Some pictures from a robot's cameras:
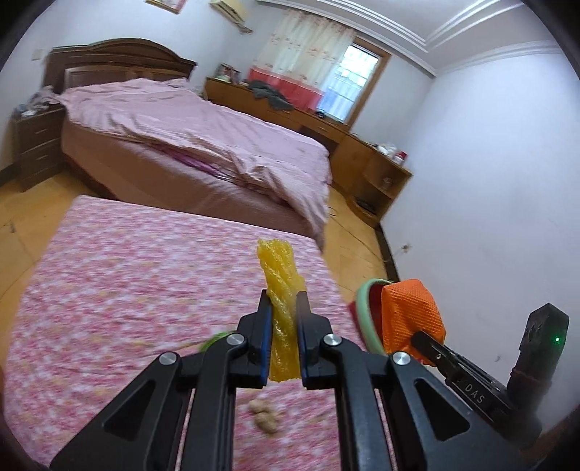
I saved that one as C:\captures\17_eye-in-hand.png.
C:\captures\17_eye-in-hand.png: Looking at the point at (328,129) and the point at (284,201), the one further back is the point at (328,129).
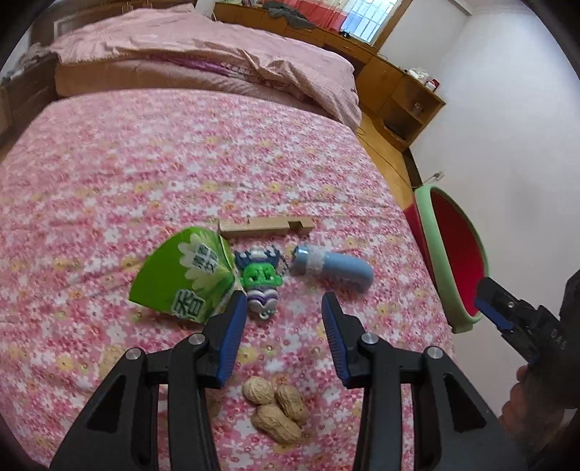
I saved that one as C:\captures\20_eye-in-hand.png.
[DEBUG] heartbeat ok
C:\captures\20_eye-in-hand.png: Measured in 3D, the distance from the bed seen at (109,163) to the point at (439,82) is 3021 mm.
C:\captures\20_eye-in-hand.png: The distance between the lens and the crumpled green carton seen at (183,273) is 106 mm.
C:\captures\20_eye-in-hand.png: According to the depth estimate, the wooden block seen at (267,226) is 163 mm from the camera.
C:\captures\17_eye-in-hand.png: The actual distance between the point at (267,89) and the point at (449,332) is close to 3463 mm.
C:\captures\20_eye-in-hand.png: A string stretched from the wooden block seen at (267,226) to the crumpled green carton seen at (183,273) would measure 75 mm.
